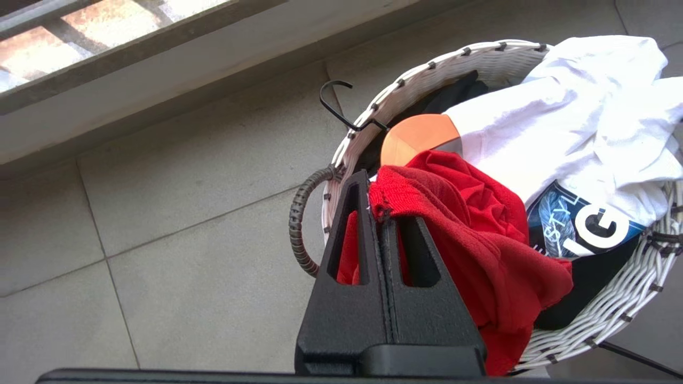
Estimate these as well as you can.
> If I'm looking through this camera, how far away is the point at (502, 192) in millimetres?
353 mm
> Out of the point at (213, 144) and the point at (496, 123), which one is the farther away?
the point at (213, 144)
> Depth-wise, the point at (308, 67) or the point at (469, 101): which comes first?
the point at (469, 101)
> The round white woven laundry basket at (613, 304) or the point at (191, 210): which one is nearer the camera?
the round white woven laundry basket at (613, 304)
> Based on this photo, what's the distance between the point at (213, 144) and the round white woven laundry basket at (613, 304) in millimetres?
744 mm
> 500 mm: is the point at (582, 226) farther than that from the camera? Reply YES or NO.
NO
